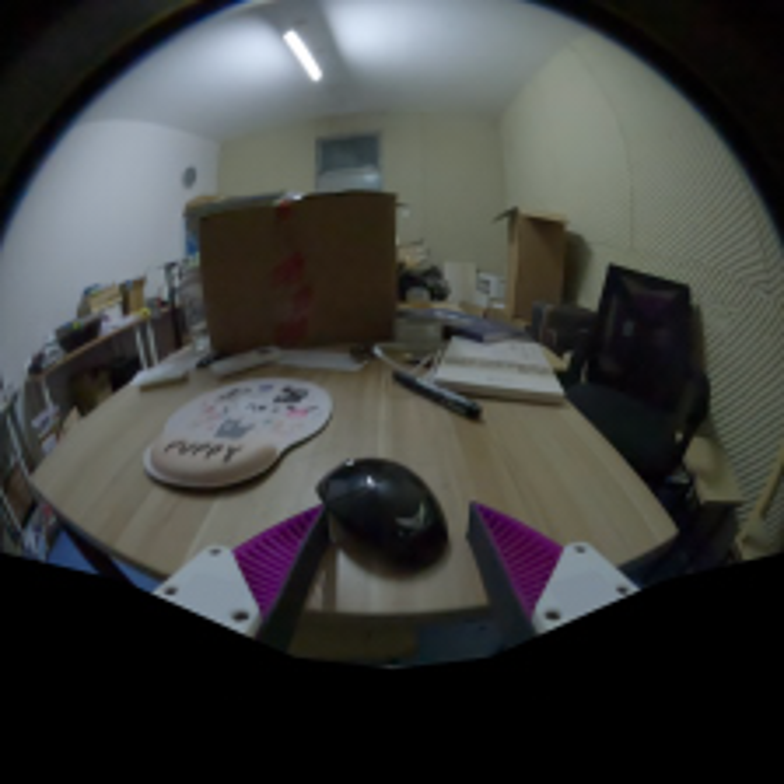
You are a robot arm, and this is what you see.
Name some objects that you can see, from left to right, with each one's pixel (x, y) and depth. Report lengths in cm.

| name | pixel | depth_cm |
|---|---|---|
| white notebook | [162, 372] | 52.9 |
| white mouse pad | [229, 435] | 29.9 |
| large cardboard box | [313, 271] | 55.6 |
| black computer mouse | [386, 505] | 17.5 |
| black pen | [453, 400] | 34.9 |
| white notebook | [509, 369] | 42.6 |
| tall cardboard box | [537, 243] | 178.4 |

